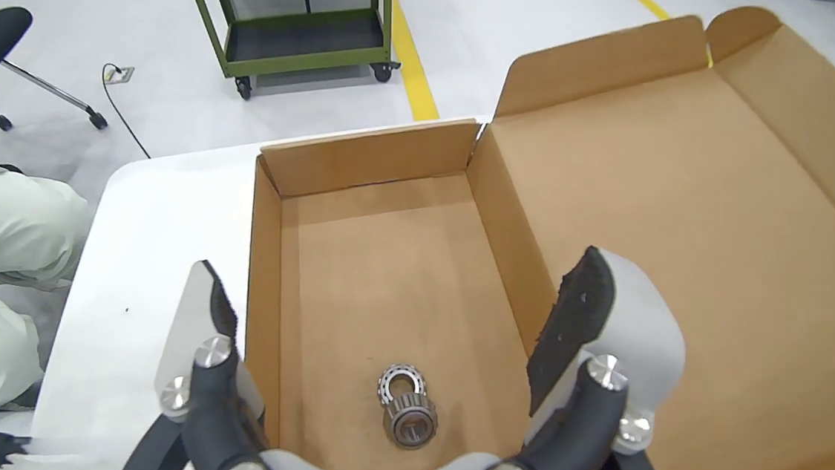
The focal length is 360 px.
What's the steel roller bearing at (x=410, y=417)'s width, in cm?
I'd estimate 3.3 cm.

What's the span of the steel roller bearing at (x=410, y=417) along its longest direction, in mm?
My estimate is 57 mm.

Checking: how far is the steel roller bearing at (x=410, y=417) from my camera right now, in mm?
I'd estimate 240 mm.

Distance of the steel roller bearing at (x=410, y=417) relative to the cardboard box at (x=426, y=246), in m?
Roughly 0.150 m.

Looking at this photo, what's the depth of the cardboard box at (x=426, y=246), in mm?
Approximately 333 mm.

